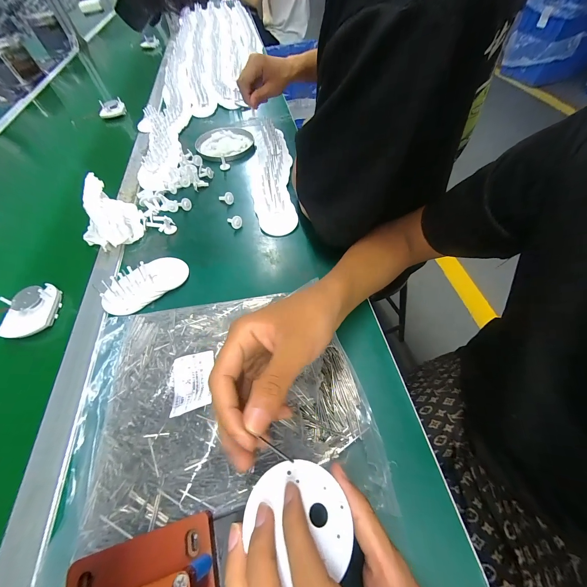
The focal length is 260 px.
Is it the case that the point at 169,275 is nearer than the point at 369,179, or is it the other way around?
the point at 369,179

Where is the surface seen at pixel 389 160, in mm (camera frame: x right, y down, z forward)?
(107, -148, 287)

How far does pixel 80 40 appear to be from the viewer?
1.145 metres

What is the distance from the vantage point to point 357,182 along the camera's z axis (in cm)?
31.1

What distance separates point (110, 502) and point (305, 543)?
17.8 cm

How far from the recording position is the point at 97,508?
8.14 inches

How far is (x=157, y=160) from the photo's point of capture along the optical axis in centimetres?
50.5

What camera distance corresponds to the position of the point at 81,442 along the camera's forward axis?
25.2cm

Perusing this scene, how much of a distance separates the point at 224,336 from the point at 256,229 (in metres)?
0.208

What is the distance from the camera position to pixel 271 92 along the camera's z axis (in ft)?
1.554

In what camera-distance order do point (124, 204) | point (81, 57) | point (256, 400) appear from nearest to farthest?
1. point (256, 400)
2. point (124, 204)
3. point (81, 57)

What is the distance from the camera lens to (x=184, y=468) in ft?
0.730

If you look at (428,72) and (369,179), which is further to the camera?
(369,179)

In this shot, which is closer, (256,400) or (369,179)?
(256,400)

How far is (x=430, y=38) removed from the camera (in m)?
0.191

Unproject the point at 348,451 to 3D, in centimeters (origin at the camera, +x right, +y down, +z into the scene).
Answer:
(5.1, 14.5, 23.8)

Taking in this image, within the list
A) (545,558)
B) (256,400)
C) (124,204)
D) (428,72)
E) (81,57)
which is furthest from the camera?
(81,57)

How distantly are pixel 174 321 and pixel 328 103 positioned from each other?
28.4cm

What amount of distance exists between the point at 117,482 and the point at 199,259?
0.270m

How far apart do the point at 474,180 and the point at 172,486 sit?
16.86 inches

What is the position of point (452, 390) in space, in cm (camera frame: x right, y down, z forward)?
(24.1, 14.8, 39.2)

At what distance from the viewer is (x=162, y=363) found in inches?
10.76

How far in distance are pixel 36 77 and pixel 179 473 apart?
1.435m
